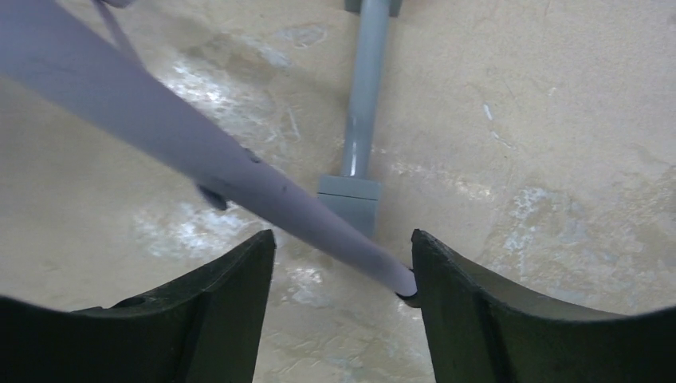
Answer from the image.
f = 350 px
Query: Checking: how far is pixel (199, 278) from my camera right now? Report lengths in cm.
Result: 9.1 cm.
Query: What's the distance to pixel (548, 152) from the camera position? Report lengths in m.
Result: 0.203 m.
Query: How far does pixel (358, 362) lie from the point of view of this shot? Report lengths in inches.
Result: 8.4 in.
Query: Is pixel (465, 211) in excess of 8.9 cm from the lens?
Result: Yes.
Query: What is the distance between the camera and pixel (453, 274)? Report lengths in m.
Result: 0.095 m.
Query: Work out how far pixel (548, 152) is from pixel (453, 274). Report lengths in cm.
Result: 14.9 cm.
